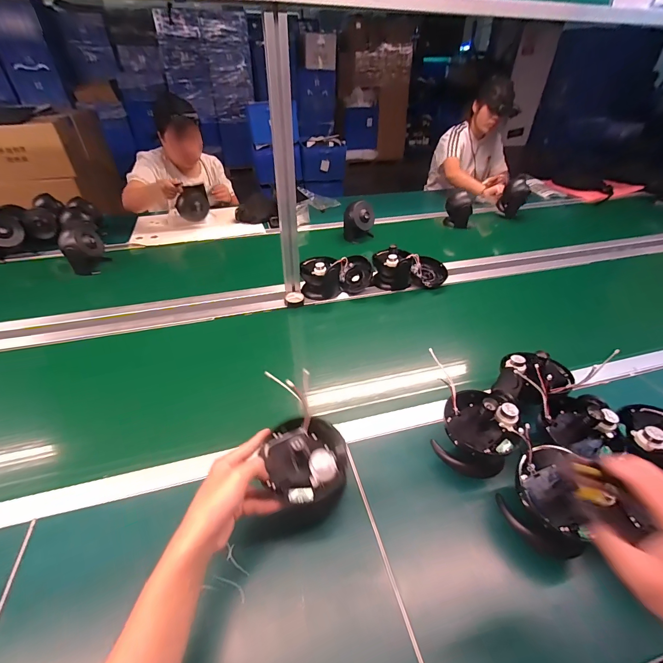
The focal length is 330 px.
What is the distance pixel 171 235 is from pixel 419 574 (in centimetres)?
129.1

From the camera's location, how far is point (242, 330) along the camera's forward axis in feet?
3.02

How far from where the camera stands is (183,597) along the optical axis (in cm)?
31.8

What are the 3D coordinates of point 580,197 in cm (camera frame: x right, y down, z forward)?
(112.0, -60.4, 149.6)

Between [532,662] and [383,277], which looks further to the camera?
[383,277]

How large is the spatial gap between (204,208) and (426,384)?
1.06 m

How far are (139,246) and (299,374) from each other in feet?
2.47

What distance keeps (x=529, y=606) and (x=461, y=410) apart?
0.25 m

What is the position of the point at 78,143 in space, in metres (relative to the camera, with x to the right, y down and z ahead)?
(-1.605, -1.195, 2.112)

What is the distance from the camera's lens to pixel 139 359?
0.80 metres

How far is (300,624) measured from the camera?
0.40 m

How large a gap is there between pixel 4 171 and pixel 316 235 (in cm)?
191.0

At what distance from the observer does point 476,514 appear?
18.83 inches

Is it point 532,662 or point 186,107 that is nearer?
point 532,662

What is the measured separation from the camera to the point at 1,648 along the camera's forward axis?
0.37 meters

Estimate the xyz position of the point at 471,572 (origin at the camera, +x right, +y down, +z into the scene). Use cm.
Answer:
(17.8, 30.5, 42.1)

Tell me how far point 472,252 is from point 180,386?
1.42 meters

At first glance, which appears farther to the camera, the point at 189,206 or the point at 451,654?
the point at 189,206

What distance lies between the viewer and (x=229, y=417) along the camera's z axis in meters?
0.87

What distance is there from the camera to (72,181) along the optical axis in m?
2.00

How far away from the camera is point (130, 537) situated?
0.45m

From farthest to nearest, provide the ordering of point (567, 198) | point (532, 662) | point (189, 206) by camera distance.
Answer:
point (567, 198)
point (189, 206)
point (532, 662)

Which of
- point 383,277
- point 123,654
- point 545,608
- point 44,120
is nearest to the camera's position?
point 123,654
